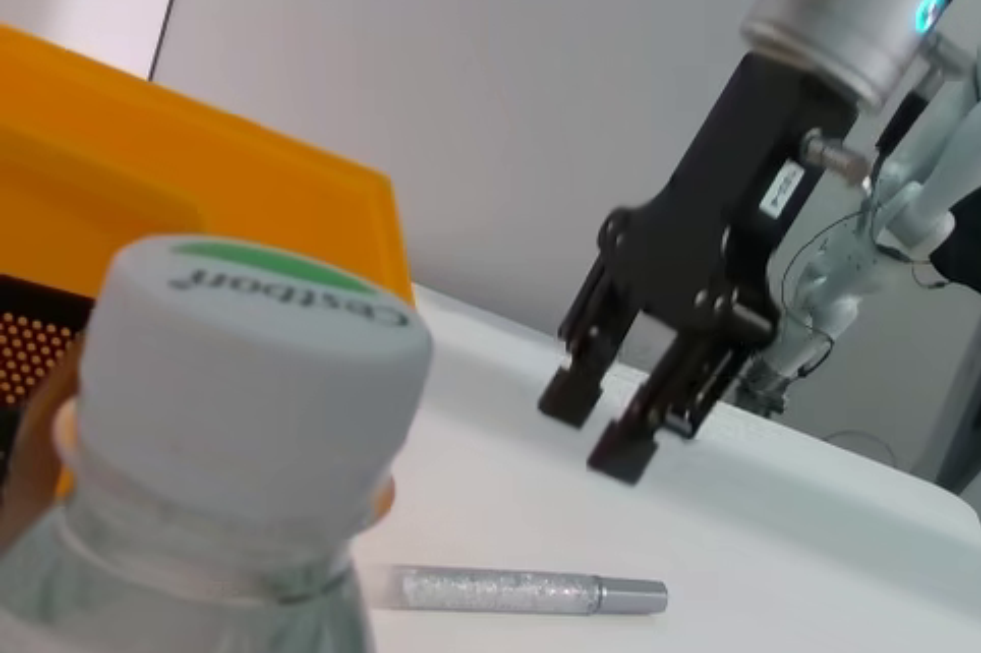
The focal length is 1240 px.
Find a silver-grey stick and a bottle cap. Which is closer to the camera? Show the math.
Silver-grey stick: pixel (395, 586), depth ≈ 42.0 cm
Bottle cap: pixel (255, 377), depth ≈ 11.0 cm
Comparison: 11.0 < 42.0
Closer to the camera: bottle cap
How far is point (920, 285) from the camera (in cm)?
205.0
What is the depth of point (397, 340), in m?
0.120
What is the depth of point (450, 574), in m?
0.434
